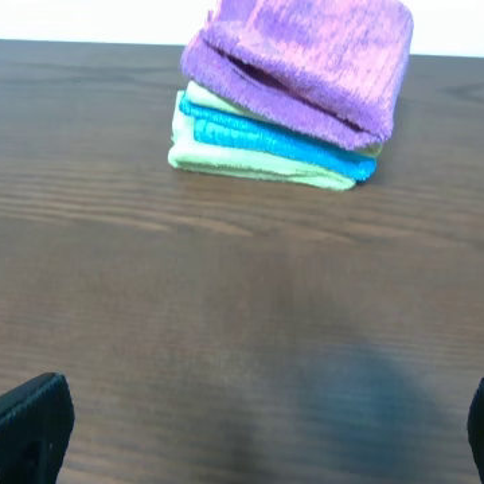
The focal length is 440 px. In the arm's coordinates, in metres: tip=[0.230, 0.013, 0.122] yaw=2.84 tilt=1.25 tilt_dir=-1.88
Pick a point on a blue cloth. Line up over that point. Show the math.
Blue cloth: pixel (229, 129)
Spot straight below the gripper: below the image
Gap right in the image: about -0.028 m
Gap up in the image: about 0.257 m
Image right, in the arm's axes = (cos(yaw), sin(yaw)) = (cos(2.84), sin(2.84)) = (-0.955, 0.297)
Image up, in the arm's axes = (-sin(yaw), cos(yaw)) = (-0.297, -0.955)
Move = gap right * image right + gap up * image up = -0.028 * (-0.955, 0.297) + 0.257 * (-0.297, -0.955) = (-0.050, -0.254) m
Target = tip + move = (0.230, 0.013) + (-0.050, -0.254) = (0.180, -0.241) m
Length of the move = sqrt((-0.050)^2 + (-0.254)^2) = 0.259 m
Lined up to begin with (within 0.02 m)? 0.259 >= 0.02, so no
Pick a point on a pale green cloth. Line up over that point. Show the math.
Pale green cloth: pixel (199, 96)
Spot straight below the gripper: below the image
Gap right in the image: about -0.050 m
Gap up in the image: about 0.264 m
Image right, in the arm's axes = (cos(yaw), sin(yaw)) = (cos(2.84), sin(2.84)) = (-0.955, 0.297)
Image up, in the arm's axes = (-sin(yaw), cos(yaw)) = (-0.297, -0.955)
Move = gap right * image right + gap up * image up = -0.050 * (-0.955, 0.297) + 0.264 * (-0.297, -0.955) = (-0.031, -0.267) m
Target = tip + move = (0.230, 0.013) + (-0.031, -0.267) = (0.199, -0.254) m
Length of the move = sqrt((-0.031)^2 + (-0.267)^2) = 0.269 m
Lined up to begin with (within 0.02 m)? 0.269 >= 0.02, so no
